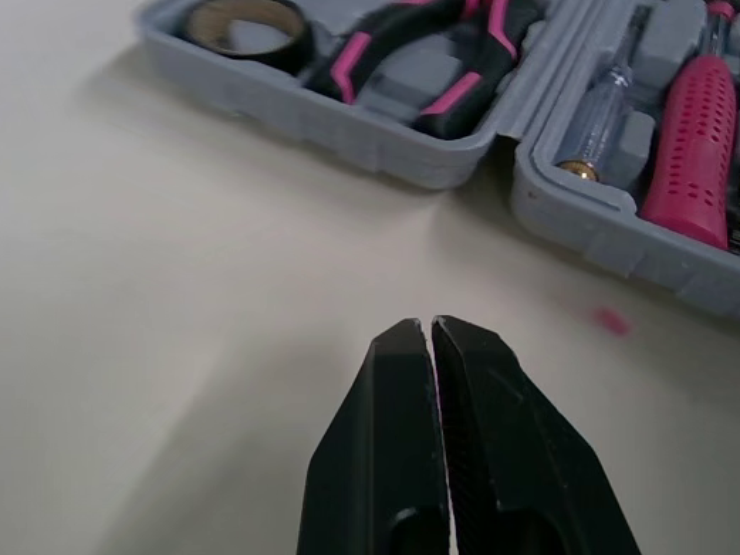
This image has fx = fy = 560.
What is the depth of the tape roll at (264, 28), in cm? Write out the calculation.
Real size ≈ 3.9 cm
Edges: (191, 10), (312, 41)
Size in the image = √((312 - 191)² + (41 - 10)²) = 125 px
Distance from the camera = focal length × real size / size in the image = 560 × 3.9 / 125 = 17.5 cm
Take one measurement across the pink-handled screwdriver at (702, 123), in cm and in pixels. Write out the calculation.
Real size ≈ 2.2 cm
Edges: (663, 121), (734, 126)
Size in the image = √((734 - 663)² + (126 - 121)²) = 71 px
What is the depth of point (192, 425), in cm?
11.2
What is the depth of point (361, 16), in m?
0.188
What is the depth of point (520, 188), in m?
0.146
